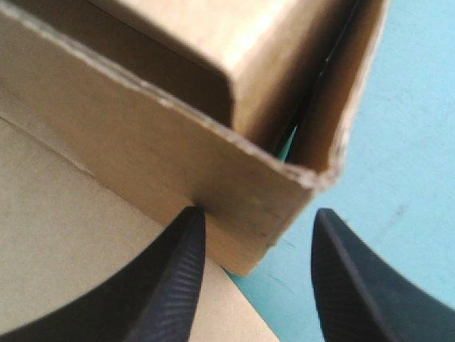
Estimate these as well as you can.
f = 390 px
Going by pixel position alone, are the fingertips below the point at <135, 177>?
yes

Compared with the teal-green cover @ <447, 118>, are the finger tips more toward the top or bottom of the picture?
bottom

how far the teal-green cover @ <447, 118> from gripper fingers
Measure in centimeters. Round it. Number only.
22

